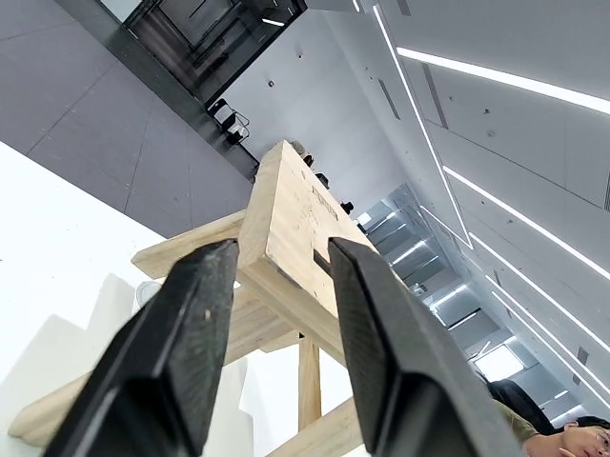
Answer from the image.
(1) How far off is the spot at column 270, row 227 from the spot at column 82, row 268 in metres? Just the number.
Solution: 0.285
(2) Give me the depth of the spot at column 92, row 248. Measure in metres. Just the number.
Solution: 0.333
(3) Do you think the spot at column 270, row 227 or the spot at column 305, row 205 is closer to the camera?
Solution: spot at column 270, row 227
